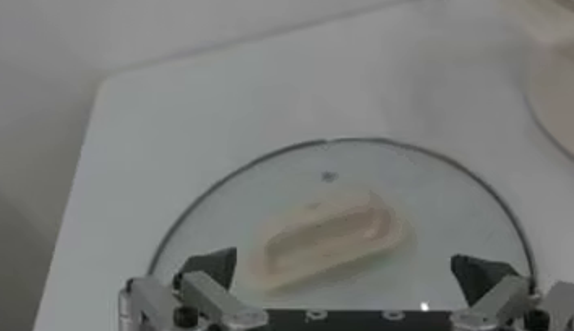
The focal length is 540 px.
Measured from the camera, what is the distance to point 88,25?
0.636 meters

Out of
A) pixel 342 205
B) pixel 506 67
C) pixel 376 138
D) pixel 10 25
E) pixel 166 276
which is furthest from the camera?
pixel 10 25

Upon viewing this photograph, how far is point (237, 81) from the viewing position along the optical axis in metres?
0.611

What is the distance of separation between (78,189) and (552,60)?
43.7cm

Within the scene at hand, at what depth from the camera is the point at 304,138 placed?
507 mm

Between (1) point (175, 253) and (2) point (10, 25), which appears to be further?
(2) point (10, 25)

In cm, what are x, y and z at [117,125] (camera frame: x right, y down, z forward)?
(-18.4, -4.4, 59.3)

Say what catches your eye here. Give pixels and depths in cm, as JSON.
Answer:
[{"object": "cream handle", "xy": [323, 239], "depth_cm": 36.7}]

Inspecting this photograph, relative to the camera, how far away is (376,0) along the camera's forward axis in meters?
0.674

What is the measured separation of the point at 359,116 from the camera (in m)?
0.517

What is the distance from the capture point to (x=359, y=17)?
0.672 m

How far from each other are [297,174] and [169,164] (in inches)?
5.29

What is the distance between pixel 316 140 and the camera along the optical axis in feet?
1.624

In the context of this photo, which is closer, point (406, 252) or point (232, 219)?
point (406, 252)

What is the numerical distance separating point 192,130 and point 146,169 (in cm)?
6.3

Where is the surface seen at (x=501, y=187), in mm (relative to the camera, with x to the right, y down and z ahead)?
(169, 17, 412)

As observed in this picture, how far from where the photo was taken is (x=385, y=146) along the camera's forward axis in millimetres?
469

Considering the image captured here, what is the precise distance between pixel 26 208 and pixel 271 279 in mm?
538
